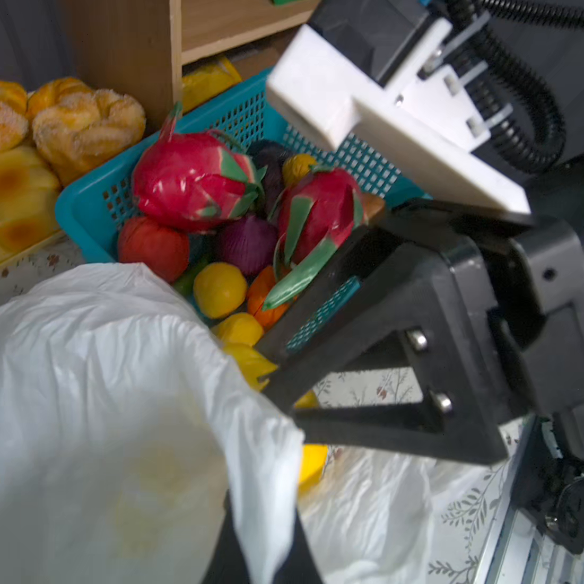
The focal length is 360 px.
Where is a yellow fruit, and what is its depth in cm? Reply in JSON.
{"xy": [221, 286], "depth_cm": 36.4}
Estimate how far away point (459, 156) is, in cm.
10.9
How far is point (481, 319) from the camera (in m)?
0.099
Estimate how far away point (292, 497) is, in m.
0.075
